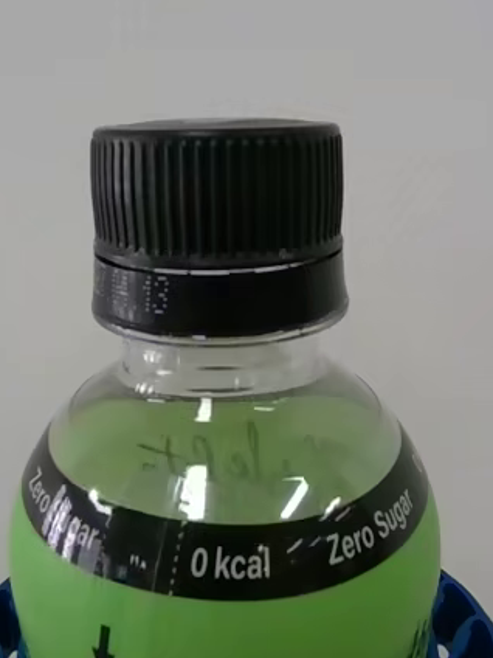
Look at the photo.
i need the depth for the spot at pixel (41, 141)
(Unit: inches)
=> 7.8in
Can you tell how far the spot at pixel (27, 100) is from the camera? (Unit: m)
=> 0.197m
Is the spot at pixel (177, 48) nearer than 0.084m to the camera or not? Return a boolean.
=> false
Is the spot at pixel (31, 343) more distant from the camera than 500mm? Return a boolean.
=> false
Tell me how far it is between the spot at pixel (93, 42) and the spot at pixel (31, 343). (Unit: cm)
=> 10.0cm
